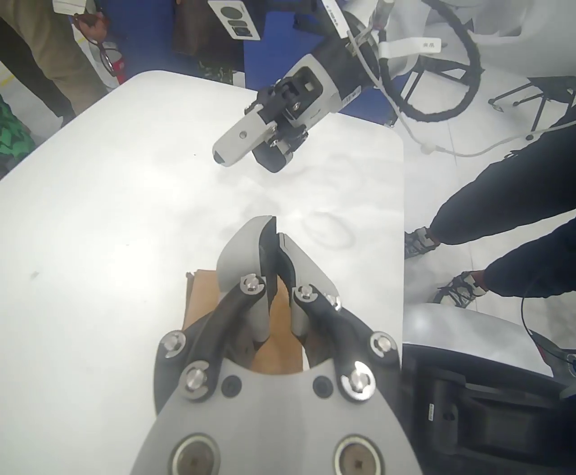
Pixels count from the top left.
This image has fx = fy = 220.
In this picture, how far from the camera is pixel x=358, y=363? 6.2 centimeters or so.
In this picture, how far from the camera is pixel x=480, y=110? 192.6 centimeters or so.
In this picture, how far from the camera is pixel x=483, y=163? 151.6 centimeters or so.
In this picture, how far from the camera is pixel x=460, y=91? 208.8 centimeters or so.
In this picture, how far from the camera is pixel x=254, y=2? 16.3 centimeters or so.
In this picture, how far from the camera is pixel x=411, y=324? 58.7 centimeters or so.
